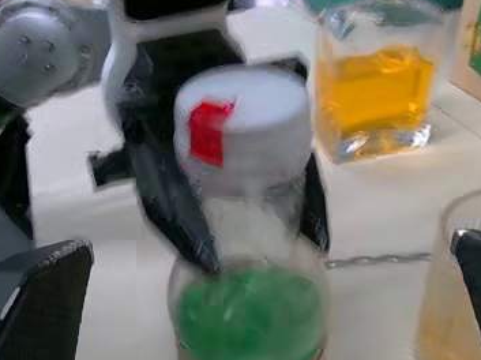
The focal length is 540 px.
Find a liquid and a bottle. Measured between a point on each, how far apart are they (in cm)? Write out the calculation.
Liquid: pixel (374, 96), depth: about 42.6 cm
Bottle: pixel (379, 41), depth: about 40.6 cm
Difference across the image: about 3.7 cm
Depth difference = 42.6 - 40.6 = 2.0 cm
Straight-line distance = sqrt(difference across the image^2 + depth difference^2) = sqrt(3.7^2 + 2.0^2) = 4.2 cm
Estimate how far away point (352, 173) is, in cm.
44.6
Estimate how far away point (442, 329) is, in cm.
26.7
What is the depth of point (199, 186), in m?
0.15
